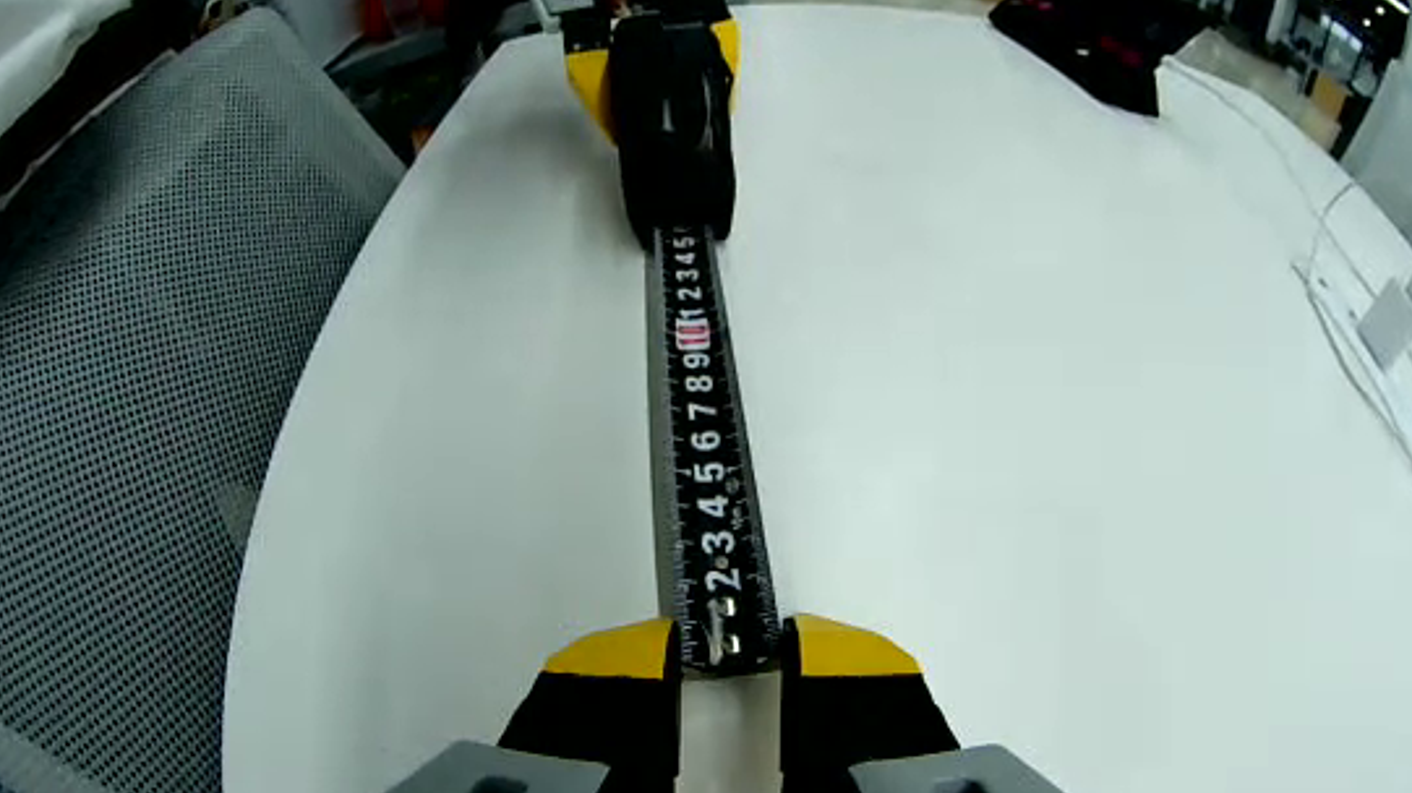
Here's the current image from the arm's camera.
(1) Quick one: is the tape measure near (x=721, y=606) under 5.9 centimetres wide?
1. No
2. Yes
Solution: 2
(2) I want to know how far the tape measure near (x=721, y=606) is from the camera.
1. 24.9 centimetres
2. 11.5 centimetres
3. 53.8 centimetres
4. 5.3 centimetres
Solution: 2
